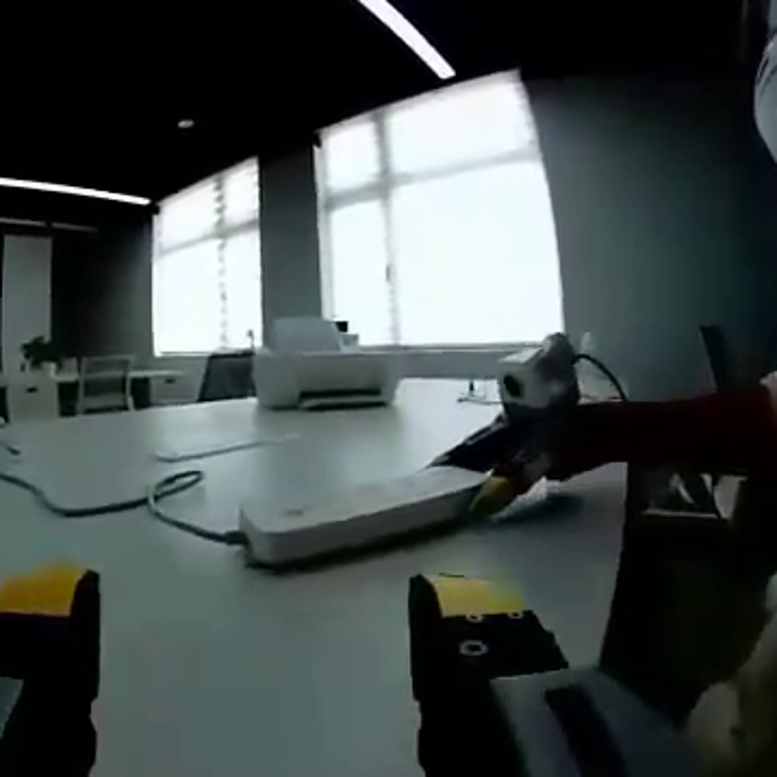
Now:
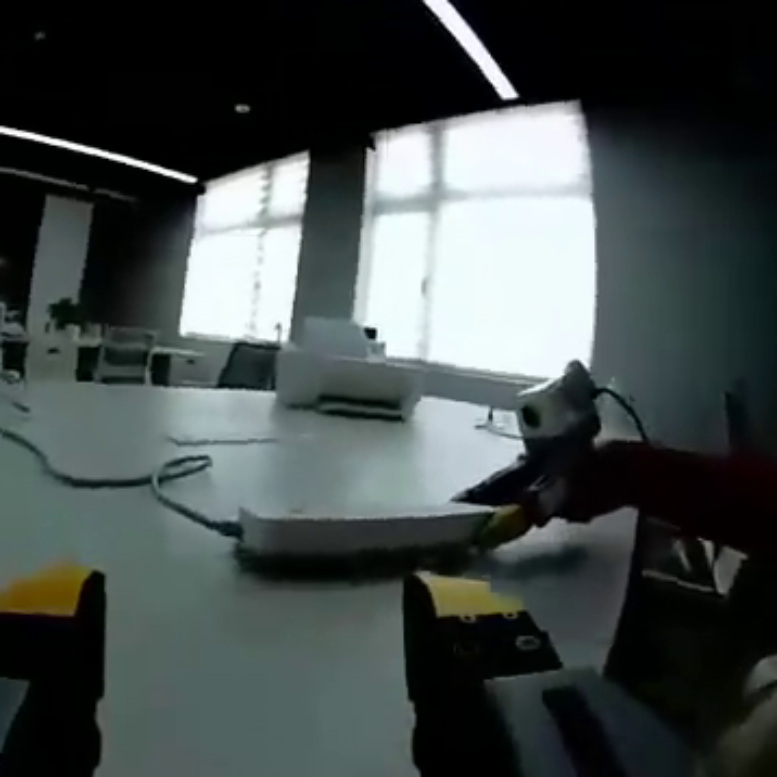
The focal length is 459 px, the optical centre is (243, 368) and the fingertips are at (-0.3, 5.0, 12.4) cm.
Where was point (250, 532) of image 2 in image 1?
[252, 538]
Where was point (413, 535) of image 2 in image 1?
[408, 518]
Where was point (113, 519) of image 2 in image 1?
[115, 543]
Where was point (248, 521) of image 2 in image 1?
[248, 527]
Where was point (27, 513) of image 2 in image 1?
[30, 549]
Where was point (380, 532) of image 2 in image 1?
[377, 522]
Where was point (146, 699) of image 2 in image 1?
[149, 710]
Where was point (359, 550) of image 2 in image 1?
[358, 540]
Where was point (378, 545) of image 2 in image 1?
[376, 534]
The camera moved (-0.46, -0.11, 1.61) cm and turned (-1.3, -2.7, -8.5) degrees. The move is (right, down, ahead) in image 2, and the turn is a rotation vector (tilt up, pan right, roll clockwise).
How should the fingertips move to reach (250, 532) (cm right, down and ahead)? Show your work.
Same point in image 1: (252, 538)
Lens distortion: small
With the camera's turn undone = (252, 538) rotated by (1.3, 2.7, 8.5) degrees = (249, 527)
Parallax in y = 527 - 532 = -5 px, too small to triangulate
Estimated depth ≈ 30.6 cm
Right of the camera ≈ 0.5 cm
Down from the camera ≈ 11.5 cm
Offset = (right, down, depth) - fingertips = (0.5, 11.5, 30.6) - (-0.3, 5.0, 12.4) = (0.8, 6.5, 18.2) cm
Is that point where the fingertips would close? no
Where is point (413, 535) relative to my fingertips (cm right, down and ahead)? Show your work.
Same point in image 1: (408, 518)
Lens distortion: too large to triangulate
Estimated depth ≈ 31.5 cm
Right of the camera ≈ 12.9 cm
Down from the camera ≈ 12.6 cm
Offset = (right, down, depth) - fingertips = (12.9, 12.6, 31.5) - (-0.3, 5.0, 12.4) = (13.2, 7.6, 19.1) cm
Is that point where the fingertips would close? no
